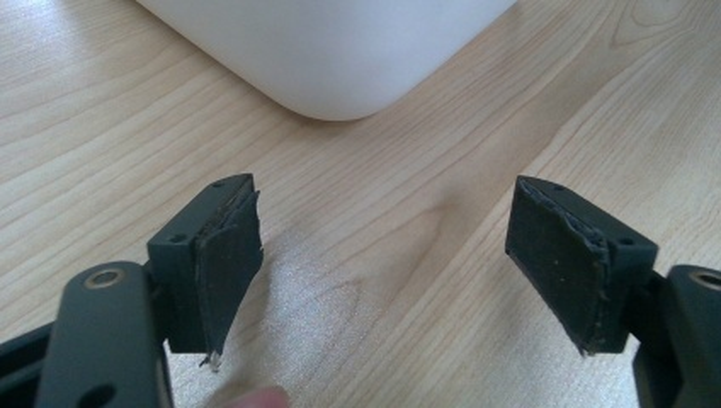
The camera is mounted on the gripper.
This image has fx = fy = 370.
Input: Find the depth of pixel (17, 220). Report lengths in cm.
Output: 11.2 cm
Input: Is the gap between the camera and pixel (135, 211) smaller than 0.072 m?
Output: No
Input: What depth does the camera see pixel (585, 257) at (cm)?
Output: 7.2 cm
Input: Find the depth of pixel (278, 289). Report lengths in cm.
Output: 11.0 cm
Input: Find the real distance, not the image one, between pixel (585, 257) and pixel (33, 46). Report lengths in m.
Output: 0.202 m
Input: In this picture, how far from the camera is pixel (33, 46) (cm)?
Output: 14.5 cm
